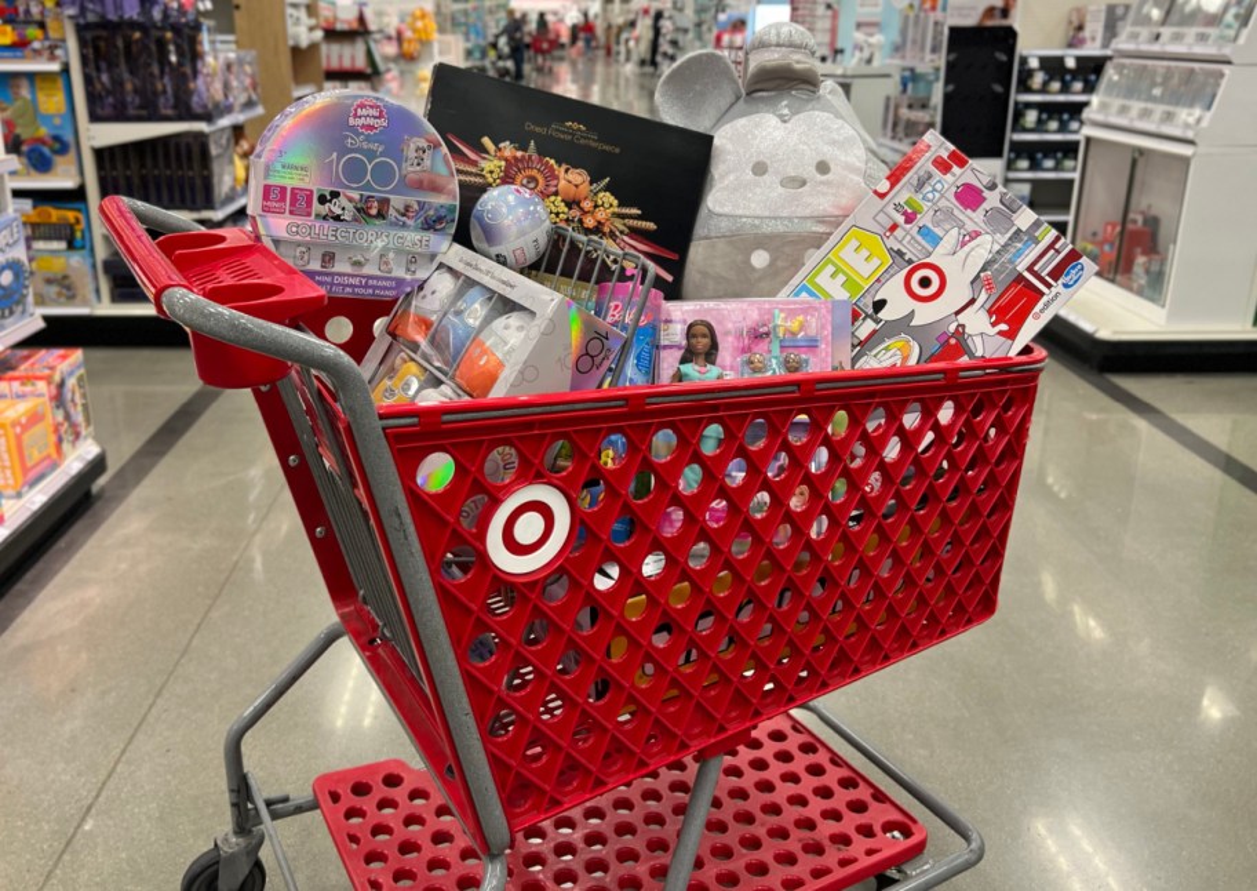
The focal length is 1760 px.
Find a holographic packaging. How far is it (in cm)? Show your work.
Location: (487, 338)
Endpoints: (376, 341), (622, 335)
Size in the image = √((622 - 376)² + (341 - 335)²) = 246 px
Physical size ≈ 26.9 cm
Distance from the camera = focal length × physical size / size in the image = 1760 × 26.9 / 246 = 192.5 cm
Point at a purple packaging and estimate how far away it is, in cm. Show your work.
Location: (353, 192)
Endpoints: (270, 123), (433, 261)
Size in the image = √((433 - 270)² + (261 - 123)²) = 214 px
Physical size ≈ 22.8 cm
Distance from the camera = focal length × physical size / size in the image = 1760 × 22.8 / 214 = 187.5 cm
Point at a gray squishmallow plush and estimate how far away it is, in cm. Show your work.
Location: (768, 160)
Endpoints: (760, 295), (773, 25)
Size in the image = √((773 - 760)² + (295 - 25)²) = 270 px
Physical size ≈ 35.3 cm
Distance from the camera = focal length × physical size / size in the image = 1760 × 35.3 / 270 = 230.1 cm
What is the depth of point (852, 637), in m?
2.045
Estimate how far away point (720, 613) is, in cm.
190.4
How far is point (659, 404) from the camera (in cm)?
173.9
